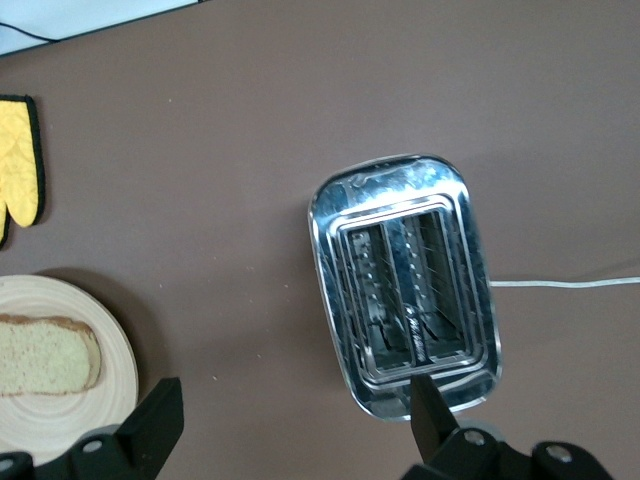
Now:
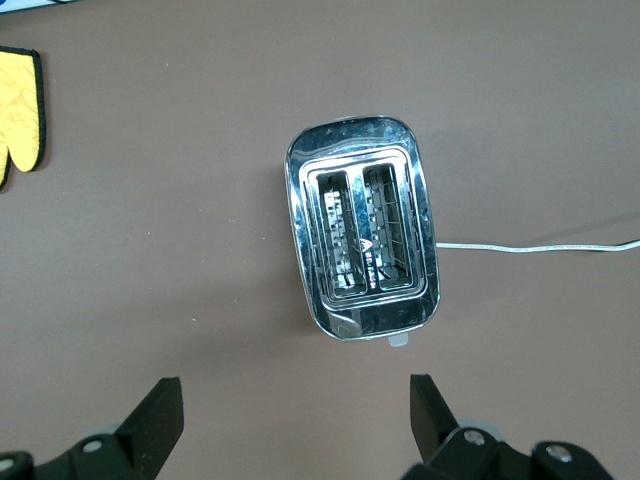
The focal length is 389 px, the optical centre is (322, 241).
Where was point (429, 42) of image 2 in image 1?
[462, 54]
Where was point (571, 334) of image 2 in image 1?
out of view
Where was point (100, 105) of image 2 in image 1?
[100, 149]
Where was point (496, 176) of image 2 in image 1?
[548, 202]
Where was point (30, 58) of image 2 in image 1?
[23, 104]
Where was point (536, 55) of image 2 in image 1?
[589, 59]
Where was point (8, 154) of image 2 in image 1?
[6, 210]
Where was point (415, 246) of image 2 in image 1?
[468, 307]
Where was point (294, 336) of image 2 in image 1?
[326, 392]
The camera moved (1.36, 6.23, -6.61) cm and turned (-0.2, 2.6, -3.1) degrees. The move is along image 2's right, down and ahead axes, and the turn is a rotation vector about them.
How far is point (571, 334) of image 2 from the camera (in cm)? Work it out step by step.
Match in image 1: out of view, so can't triangulate
Estimated depth ≈ 61.7 cm
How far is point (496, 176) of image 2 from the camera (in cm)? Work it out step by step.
Match in image 1: (548, 202)
Lens distortion: small
With the camera's turn undone = (548, 202) rotated by (0.2, -2.6, 3.1) degrees = (527, 213)
Parallax in y = 213 - 176 = 37 px
Pixels from centre = 213 - 241 = -28 px
Depth = (focal length × move down - pixels from centre × move ahead) / parallax = (389 × 6.23 - (-28) × (-6.61)) / 37 = (2423.47 - 185.08) / 37 = 2238.39 / 37 = 60.5 cm
